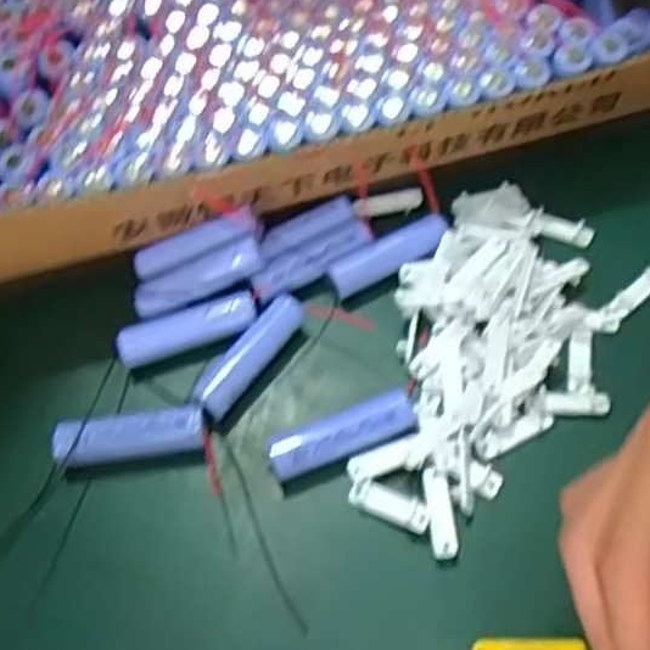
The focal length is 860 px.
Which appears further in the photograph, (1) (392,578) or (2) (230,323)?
(2) (230,323)

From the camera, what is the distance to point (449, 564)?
36.1 cm

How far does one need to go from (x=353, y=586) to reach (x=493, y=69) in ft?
0.83

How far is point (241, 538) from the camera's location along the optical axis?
0.38m

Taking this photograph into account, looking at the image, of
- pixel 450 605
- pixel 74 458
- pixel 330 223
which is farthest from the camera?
pixel 330 223

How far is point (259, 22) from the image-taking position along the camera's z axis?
448mm

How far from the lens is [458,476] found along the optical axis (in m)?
0.37

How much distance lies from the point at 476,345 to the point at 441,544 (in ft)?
0.30

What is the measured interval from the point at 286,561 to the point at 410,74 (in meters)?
0.24

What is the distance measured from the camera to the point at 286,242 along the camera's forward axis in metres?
0.44

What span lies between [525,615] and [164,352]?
19.8 cm

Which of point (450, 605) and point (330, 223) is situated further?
point (330, 223)

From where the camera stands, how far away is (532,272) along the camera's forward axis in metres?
0.42

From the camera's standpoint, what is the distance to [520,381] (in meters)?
0.39

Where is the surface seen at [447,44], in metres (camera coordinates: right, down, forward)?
(0.063, -0.145, 0.435)

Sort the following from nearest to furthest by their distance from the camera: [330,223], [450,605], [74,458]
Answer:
[450,605]
[74,458]
[330,223]

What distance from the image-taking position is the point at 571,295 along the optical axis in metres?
0.43

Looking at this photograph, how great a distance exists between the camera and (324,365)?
0.42 m

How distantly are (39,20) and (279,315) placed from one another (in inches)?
7.96

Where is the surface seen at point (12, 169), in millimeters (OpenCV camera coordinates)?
(-147, -73, 409)

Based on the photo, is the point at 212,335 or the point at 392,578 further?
the point at 212,335

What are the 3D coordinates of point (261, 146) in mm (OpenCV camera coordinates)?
(-31, -85, 408)

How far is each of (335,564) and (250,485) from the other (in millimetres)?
51
